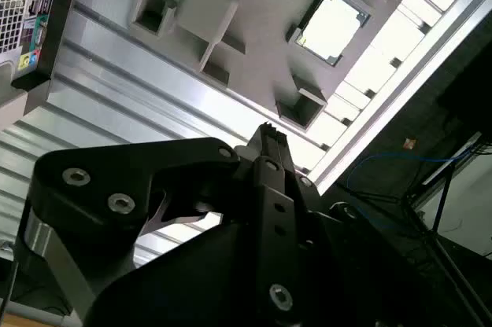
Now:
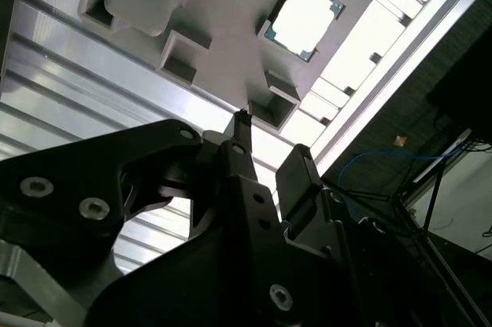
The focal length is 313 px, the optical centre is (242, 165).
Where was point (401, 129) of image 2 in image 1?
[411, 132]
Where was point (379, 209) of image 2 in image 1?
[387, 211]
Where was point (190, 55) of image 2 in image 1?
[223, 59]
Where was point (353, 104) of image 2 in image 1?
[373, 107]
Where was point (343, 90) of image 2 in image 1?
[364, 93]
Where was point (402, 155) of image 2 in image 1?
[411, 157]
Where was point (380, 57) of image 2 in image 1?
[400, 62]
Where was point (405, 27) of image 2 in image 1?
[424, 34]
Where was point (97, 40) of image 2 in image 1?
[139, 45]
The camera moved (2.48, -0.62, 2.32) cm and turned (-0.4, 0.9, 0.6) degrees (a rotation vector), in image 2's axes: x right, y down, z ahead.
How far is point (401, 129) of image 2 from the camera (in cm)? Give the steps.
In image 1: (411, 132)
Lens distortion: small
Without the rotation = (411, 132) rotated by (0.4, -0.9, -0.6) degrees = (404, 128)
Parallax in x = 404 - 401 = 3 px, too small to triangulate
Estimated depth ≈ 126.0 cm
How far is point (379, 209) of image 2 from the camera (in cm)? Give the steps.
In image 1: (387, 211)
Lens distortion: small
Without the rotation = (387, 211) rotated by (0.4, -0.9, -0.6) degrees = (381, 207)
Parallax in x = 381 - 379 = 2 px, too small to triangulate
Estimated depth ≈ 144.6 cm
